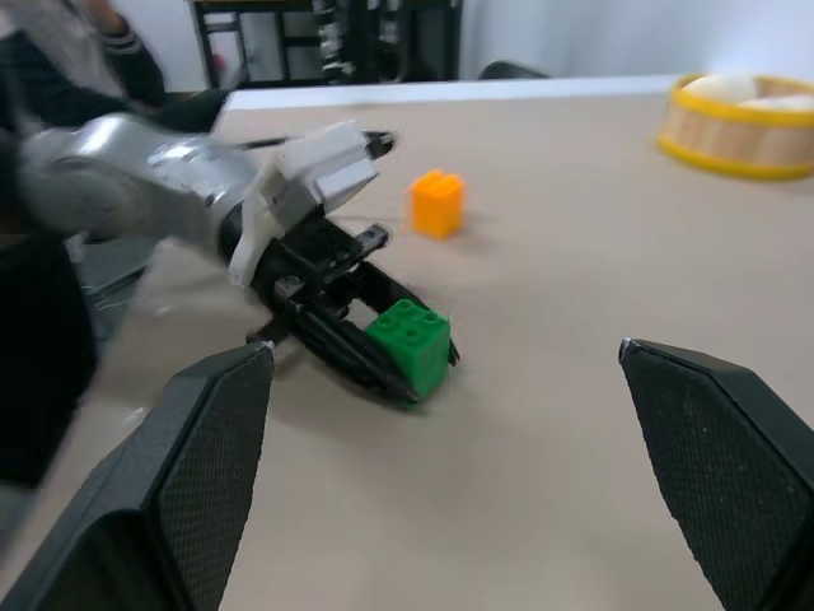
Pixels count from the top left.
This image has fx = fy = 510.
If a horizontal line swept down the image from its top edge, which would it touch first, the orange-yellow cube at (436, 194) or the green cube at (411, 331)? The orange-yellow cube.
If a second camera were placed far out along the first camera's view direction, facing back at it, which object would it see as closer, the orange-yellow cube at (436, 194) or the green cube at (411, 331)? The orange-yellow cube.
